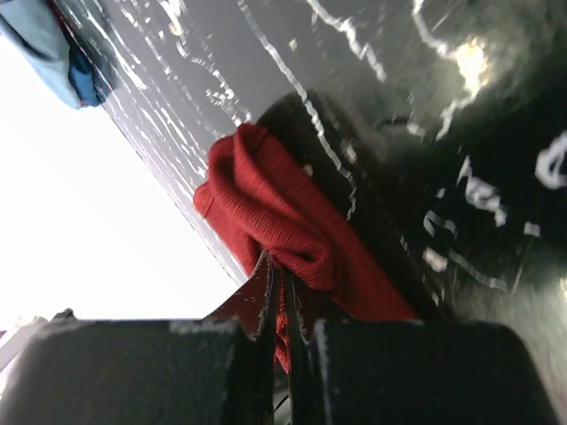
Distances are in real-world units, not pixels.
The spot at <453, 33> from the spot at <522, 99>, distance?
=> About 14 millimeters.
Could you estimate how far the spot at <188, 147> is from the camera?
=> About 243 millimeters.
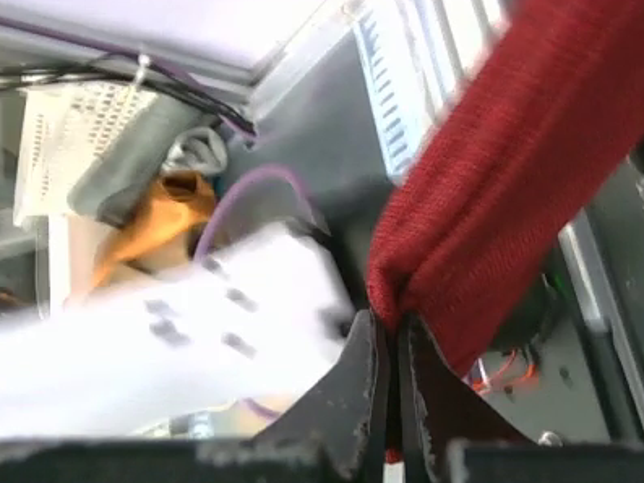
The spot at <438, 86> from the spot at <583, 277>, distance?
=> About 170 millimeters.
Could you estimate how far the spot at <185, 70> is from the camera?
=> About 596 millimeters.
